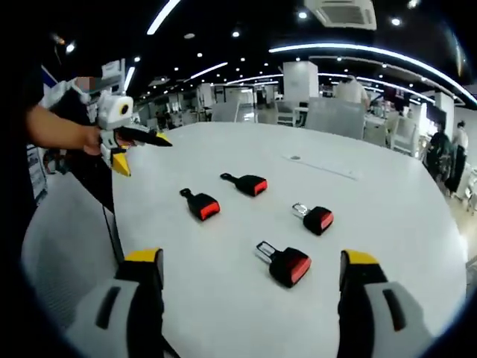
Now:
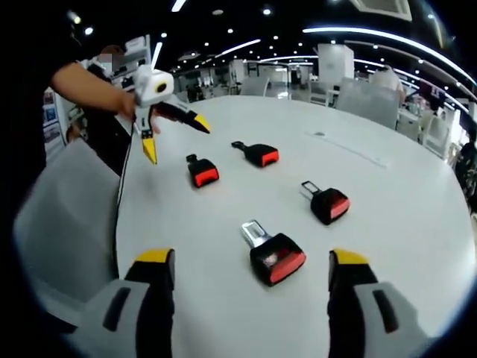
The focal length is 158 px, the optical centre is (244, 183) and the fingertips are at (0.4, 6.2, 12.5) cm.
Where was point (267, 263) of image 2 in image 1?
[286, 268]
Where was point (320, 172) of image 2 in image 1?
[303, 193]
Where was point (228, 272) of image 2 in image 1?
[253, 284]
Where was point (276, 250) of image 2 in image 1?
[290, 258]
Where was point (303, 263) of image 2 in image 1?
[310, 266]
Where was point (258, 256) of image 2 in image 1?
[276, 266]
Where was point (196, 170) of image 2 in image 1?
[199, 205]
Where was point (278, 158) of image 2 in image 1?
[267, 186]
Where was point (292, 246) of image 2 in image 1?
[300, 254]
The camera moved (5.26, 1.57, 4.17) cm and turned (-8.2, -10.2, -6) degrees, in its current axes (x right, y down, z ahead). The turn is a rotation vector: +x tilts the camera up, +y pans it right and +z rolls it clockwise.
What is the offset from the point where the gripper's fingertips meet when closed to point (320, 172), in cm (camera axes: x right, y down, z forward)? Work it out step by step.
Match in image 1: (303, 193)
Lens distortion: too large to triangulate
Depth ≈ 29.3 cm
Right of the camera ≈ 15.4 cm
Down from the camera ≈ -2.1 cm
From the fingertips = (right, down, depth) − fingertips = (15.4, -2.1, 29.3) − (0.4, 6.2, 12.5) = (15.0, -8.3, 16.8) cm
Would closing now pinch that exact spot? no
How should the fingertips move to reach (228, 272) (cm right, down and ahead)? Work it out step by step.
Match in image 1: (253, 284)
Lens distortion: significant, but it mostly cancels in the depth
Without the rotation = (253, 284) rotated by (8.2, 10.2, 6) degrees = (271, 258)
Shift in x = 271 − 228 = 43 px
Pixels from centre = 271 − 244 = 27 px
Depth = (focal length × move right − pixels from centre × move ahead) / shift = (158 × 5.26 − 27 × 4.17) / 43 = (831.08 − 112.59) / 43 = 718.49 / 43 = 16.7 cm
Right of the camera ≈ -1.9 cm
Down from the camera ≈ 10.7 cm
From the fingertips = (right, down, depth) − fingertips = (-1.9, 10.7, 16.7) − (0.4, 6.2, 12.5) = (-2.3, 4.5, 4.2) cm
Would closing now pinch that exact spot? no
